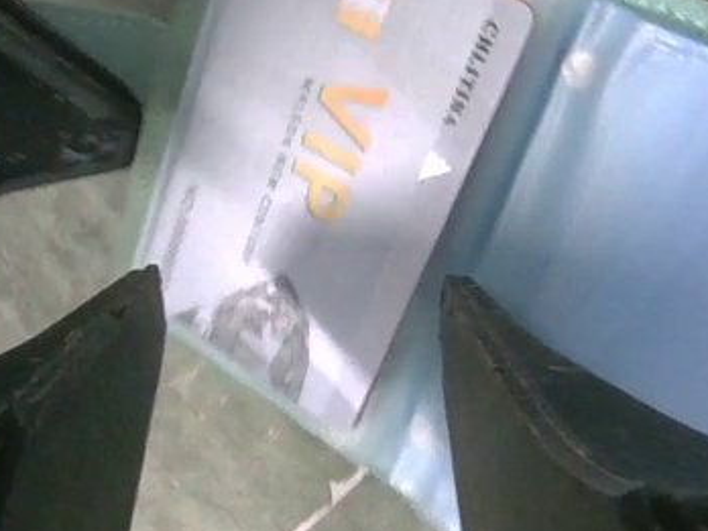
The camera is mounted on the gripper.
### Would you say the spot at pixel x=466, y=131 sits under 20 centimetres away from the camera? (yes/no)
Yes

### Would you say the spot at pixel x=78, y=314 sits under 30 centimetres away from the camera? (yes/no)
Yes

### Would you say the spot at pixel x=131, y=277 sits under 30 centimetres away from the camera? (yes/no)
Yes

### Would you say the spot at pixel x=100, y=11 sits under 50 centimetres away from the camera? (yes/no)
Yes

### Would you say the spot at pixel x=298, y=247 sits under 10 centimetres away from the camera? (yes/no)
No

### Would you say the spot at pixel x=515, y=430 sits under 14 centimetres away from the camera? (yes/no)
Yes

